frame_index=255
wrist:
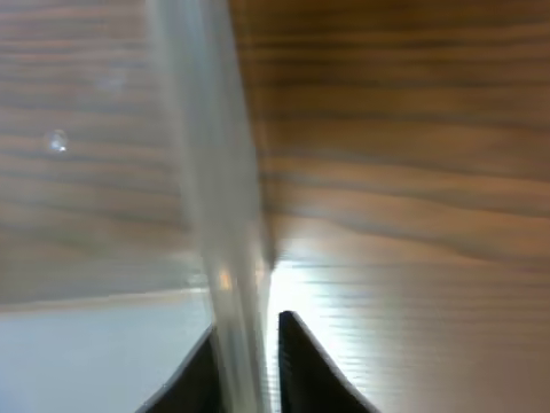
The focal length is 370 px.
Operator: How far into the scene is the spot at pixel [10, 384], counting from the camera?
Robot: Seen from the camera, the spot at pixel [10, 384] lies at a depth of 8 in.
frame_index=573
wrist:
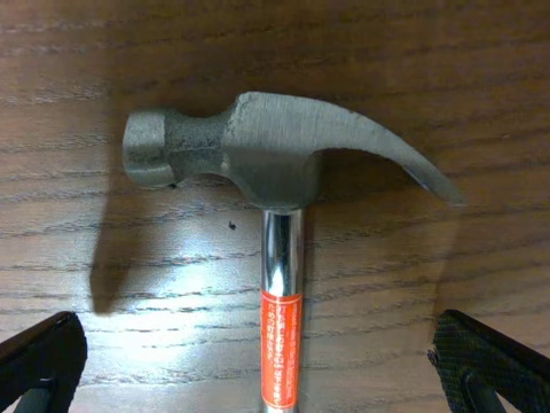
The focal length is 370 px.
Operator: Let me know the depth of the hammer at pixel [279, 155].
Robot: From the lens, the hammer at pixel [279, 155] is about 3 in away.
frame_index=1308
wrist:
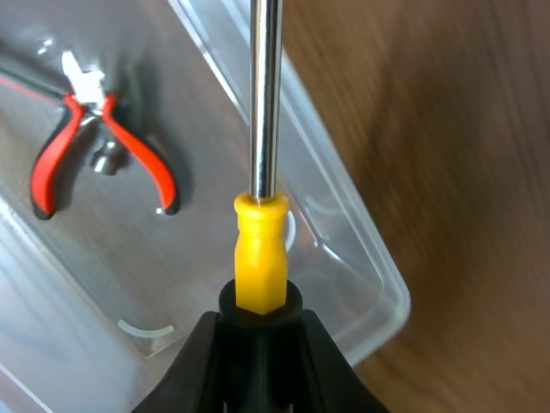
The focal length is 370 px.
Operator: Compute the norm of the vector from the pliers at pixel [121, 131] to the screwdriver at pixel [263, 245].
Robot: Measured in 3D, the distance from the pliers at pixel [121, 131] to the screwdriver at pixel [263, 245] is 6 in.
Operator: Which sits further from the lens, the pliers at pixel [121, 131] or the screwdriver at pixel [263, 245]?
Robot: Of the screwdriver at pixel [263, 245] and the pliers at pixel [121, 131], the one with the larger depth is the pliers.
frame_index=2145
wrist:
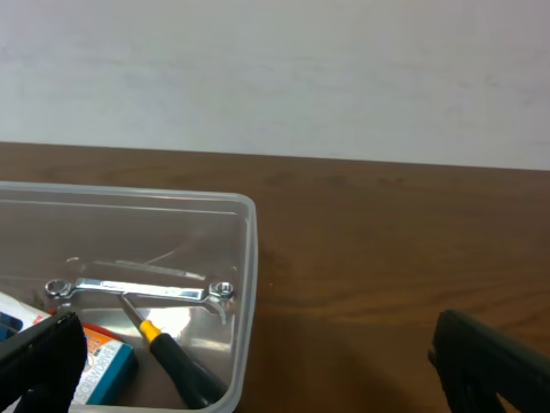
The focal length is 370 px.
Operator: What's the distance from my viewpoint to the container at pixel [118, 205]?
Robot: The estimated depth of the container at pixel [118, 205] from the camera is 12 in.
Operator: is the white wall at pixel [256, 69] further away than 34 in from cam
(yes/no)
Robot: no
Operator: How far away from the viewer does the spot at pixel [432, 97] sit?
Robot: The picture puts the spot at pixel [432, 97] at a depth of 22 in.
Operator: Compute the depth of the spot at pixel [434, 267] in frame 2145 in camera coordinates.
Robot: The camera sees the spot at pixel [434, 267] in frame 2145 at a depth of 16 in.
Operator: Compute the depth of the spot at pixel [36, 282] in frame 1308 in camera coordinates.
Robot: The distance from the camera to the spot at pixel [36, 282] in frame 1308 is 9 in.
